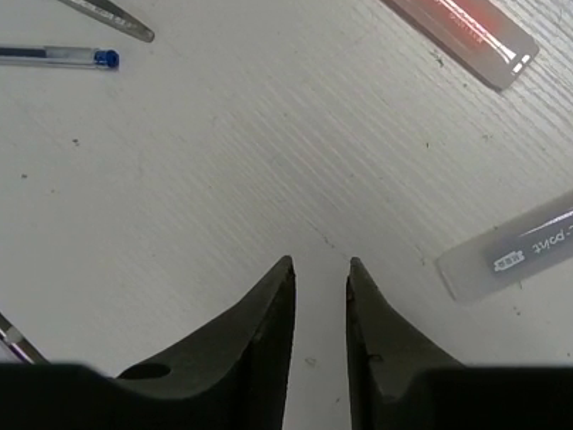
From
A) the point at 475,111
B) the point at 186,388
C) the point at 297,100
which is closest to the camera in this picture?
the point at 186,388

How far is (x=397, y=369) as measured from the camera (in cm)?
7.6

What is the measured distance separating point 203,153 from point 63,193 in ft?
0.257

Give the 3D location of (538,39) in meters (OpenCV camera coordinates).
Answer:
(0.103, -0.072, 0.217)

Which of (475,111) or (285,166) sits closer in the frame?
(475,111)

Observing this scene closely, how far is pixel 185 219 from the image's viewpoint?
0.272m

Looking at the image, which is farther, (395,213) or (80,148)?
(80,148)

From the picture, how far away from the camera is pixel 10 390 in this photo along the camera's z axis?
0.035 metres

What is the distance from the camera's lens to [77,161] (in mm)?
283

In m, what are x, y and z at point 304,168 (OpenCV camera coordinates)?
(0.008, -0.021, 0.252)

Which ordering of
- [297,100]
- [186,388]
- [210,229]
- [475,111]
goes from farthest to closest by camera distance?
[210,229] → [297,100] → [475,111] → [186,388]

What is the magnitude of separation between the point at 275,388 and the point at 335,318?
15.6 centimetres

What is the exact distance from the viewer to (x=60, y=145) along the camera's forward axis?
285mm

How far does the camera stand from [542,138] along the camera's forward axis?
22.2cm

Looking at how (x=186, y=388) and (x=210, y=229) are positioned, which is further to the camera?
(x=210, y=229)

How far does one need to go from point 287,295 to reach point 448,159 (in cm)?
13.3

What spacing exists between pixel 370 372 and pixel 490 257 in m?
0.175

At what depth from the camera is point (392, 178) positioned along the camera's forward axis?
242mm

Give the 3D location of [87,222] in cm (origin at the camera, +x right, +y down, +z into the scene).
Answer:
(-9.8, 0.3, 28.7)

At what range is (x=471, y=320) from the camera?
241 millimetres

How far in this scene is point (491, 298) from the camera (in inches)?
9.33

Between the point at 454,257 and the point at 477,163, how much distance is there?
0.138 ft

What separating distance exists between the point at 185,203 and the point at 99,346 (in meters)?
0.091
